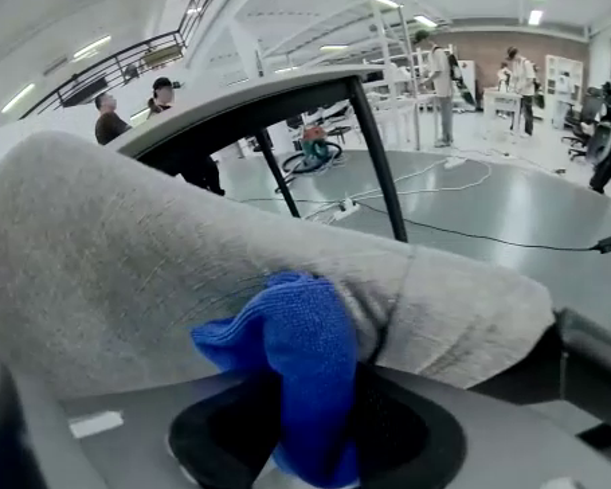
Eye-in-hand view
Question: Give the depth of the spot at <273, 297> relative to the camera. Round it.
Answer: Maybe 3 in.

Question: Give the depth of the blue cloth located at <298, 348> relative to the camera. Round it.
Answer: Maybe 3 in.

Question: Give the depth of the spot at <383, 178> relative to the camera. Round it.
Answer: Maybe 22 in.

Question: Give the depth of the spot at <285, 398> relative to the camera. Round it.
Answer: Maybe 3 in.

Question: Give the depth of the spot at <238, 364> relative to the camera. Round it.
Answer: Maybe 4 in.

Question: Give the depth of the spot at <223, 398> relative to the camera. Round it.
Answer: Maybe 2 in.

